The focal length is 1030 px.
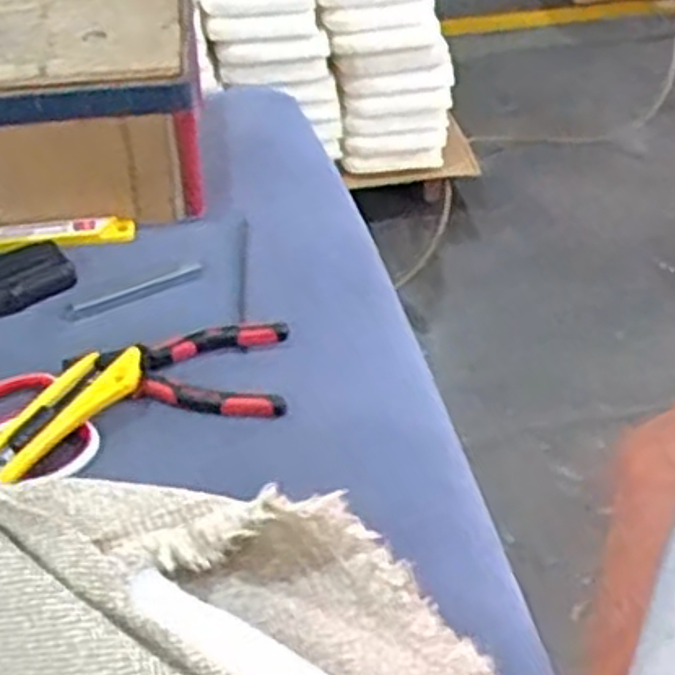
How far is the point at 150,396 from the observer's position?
687 mm

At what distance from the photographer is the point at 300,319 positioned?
791 mm

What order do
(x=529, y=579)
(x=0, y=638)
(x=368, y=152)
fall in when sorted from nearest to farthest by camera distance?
(x=0, y=638) < (x=529, y=579) < (x=368, y=152)

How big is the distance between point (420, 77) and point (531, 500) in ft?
2.98

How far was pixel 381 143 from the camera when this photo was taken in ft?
7.02

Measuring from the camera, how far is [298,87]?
6.707 feet

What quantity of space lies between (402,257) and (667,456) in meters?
1.98

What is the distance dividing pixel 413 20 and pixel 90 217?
135.0cm

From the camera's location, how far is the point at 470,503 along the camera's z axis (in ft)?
2.21

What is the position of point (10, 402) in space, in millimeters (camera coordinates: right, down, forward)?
(-219, 44, 688)

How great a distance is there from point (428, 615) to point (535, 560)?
1251mm

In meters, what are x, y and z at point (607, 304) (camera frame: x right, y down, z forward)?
(0.539, -0.065, 2.056)

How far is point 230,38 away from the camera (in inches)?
79.70

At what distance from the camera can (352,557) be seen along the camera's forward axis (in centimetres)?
36.2

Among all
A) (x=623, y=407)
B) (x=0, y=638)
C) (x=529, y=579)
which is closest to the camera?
(x=0, y=638)

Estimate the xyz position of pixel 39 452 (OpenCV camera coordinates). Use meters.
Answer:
(-0.183, 0.071, 0.632)

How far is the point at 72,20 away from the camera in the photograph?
88.1cm

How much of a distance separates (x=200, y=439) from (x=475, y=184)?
1.79m

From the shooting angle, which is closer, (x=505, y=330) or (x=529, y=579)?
(x=529, y=579)

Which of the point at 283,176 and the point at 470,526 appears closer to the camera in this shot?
the point at 470,526

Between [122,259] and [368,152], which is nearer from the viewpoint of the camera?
[122,259]

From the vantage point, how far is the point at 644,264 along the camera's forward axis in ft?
7.07

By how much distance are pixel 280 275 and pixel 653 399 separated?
1338mm
